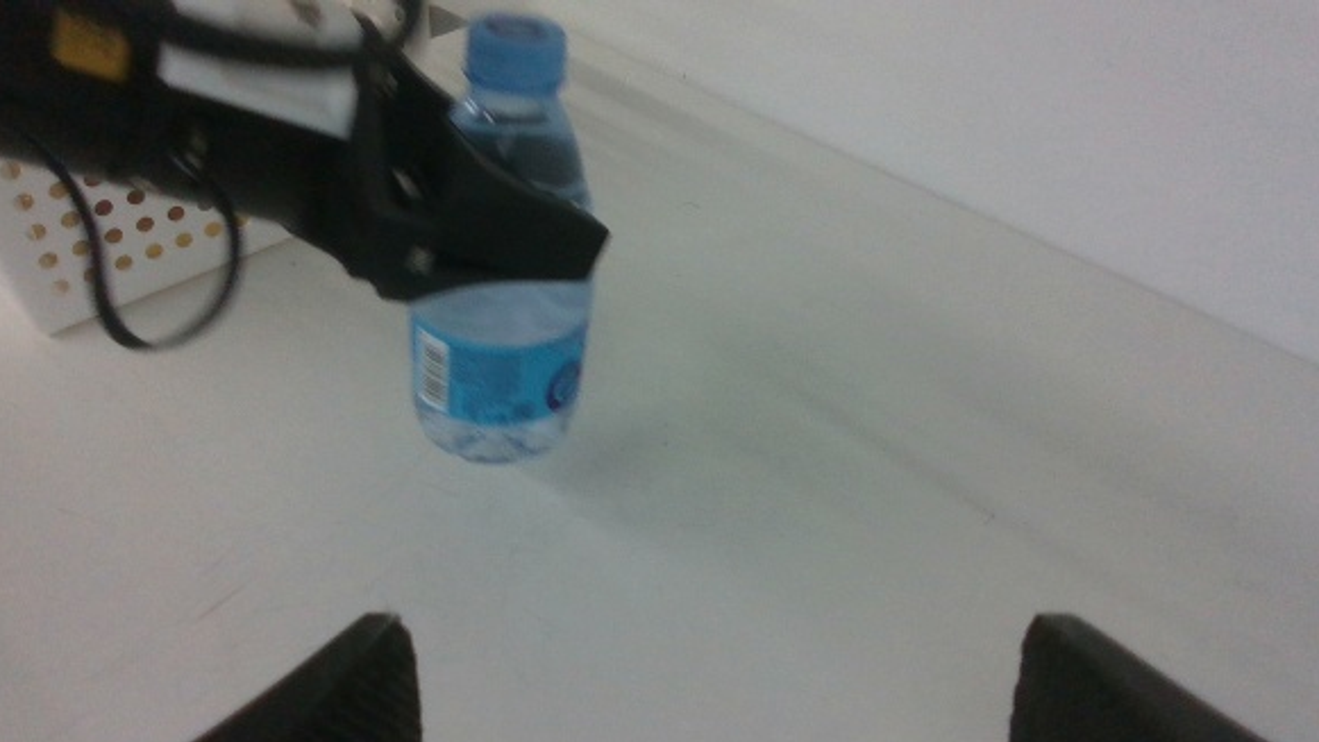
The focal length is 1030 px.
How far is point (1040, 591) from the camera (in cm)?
42.0
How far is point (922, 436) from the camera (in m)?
0.485
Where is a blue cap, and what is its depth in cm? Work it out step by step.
Pixel: (514, 41)
Edge pixels: (466, 54), (564, 54)
Size in the image = 564 - 466 = 98 px
Actual size ≈ 2.9 cm
Depth = focal length × actual size / size in the image = 1030 × 2.9 / 98 = 30.5 cm
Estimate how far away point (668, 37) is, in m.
0.758
